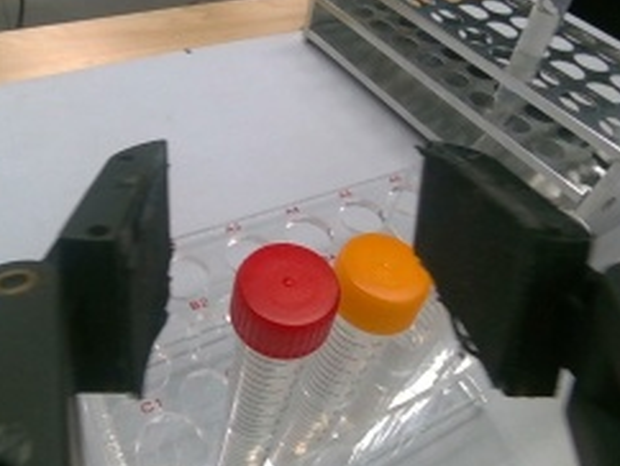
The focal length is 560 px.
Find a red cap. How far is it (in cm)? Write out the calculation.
Pixel: (285, 298)
Edge pixels: (275, 358), (294, 246)
Span in the image = sqrt((294 - 275)**2 + (358 - 246)**2) = 114 px
True span ~ 2.2 cm
Distance = focal length * true span / span in the image = 560 * 2.2 / 114 = 10.8 cm
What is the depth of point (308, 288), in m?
0.106
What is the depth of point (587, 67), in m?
0.307
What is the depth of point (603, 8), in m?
1.054
